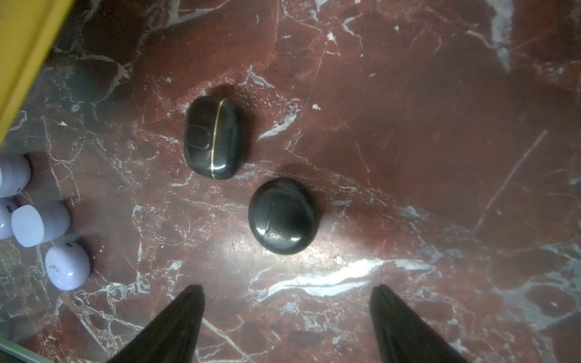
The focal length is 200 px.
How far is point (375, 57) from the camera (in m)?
0.123
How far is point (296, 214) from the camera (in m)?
0.129
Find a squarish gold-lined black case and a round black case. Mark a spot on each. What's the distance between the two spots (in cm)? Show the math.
Squarish gold-lined black case: at (215, 138), depth ≈ 13.5 cm
Round black case: at (283, 215), depth ≈ 13.1 cm
Gap in the image plane ≈ 6.5 cm
Depth gap = 13.5 - 13.1 = 0.4 cm
Distance = sqrt(gap in the image plane^2 + depth gap^2) = sqrt(6.5^2 + 0.4^2) = 6.5 cm
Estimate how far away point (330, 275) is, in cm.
14.9
